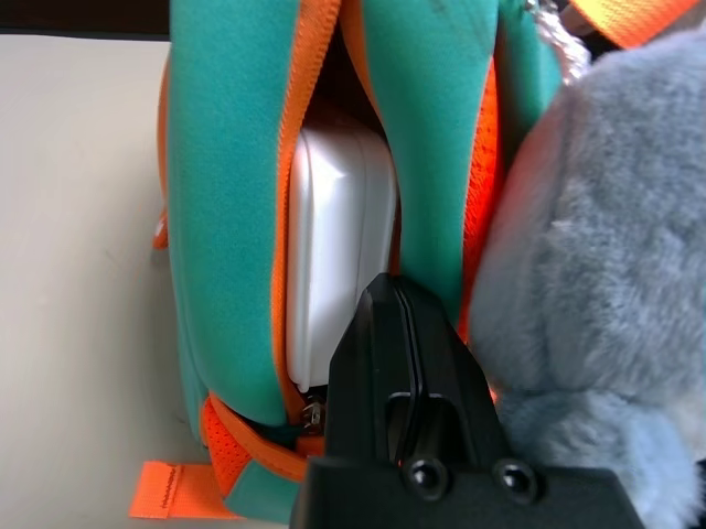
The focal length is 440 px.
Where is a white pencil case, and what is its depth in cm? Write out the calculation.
Location: (337, 259)
Edge pixels: (288, 255), (388, 258)
Span in pixels = sqrt((388 - 288)^2 + (258 - 255)^2) = 100 px
True span: about 2.9 cm
Depth = focal length * true span / span in pixels = 440 * 2.9 / 100 = 12.8 cm
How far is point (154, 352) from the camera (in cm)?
28.0
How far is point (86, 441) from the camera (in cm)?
24.0
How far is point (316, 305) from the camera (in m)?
0.12
